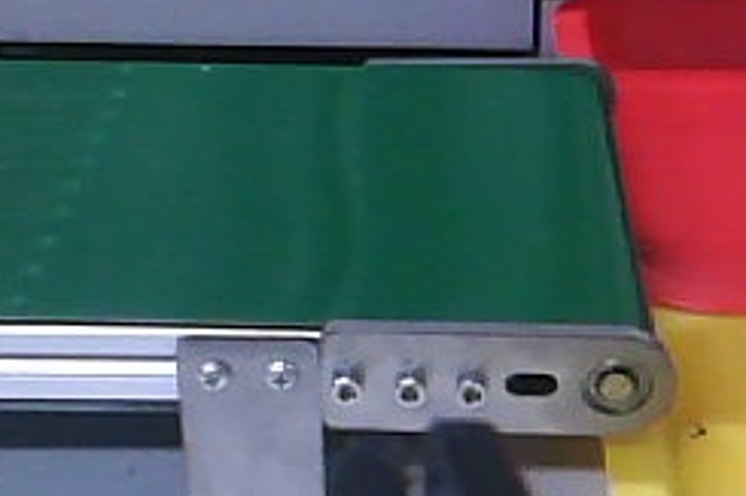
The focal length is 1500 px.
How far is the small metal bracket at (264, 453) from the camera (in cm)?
35.8
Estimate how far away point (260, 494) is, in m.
0.36
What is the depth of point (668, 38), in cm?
62.7
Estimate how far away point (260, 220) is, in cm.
38.8
